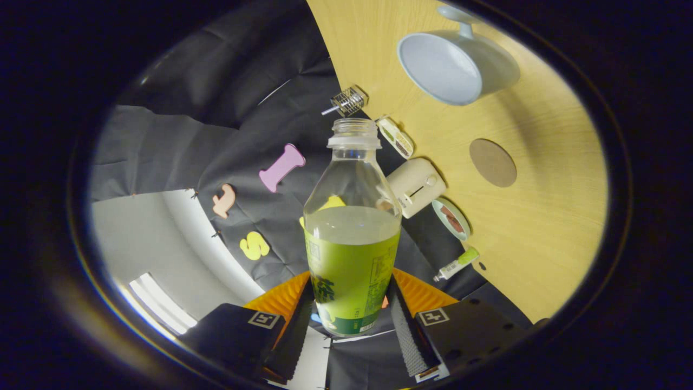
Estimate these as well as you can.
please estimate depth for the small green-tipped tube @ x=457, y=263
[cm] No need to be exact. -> It's 53cm away.
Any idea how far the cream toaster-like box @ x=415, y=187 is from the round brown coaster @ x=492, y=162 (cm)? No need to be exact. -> It comes to 24cm.
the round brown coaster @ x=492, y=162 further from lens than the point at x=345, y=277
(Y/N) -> Y.
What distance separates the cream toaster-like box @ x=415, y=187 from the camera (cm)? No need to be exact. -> I'd say 46cm.
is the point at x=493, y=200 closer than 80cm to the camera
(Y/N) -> Y.
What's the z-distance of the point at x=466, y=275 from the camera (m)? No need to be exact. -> Roughly 0.71m from the viewpoint.
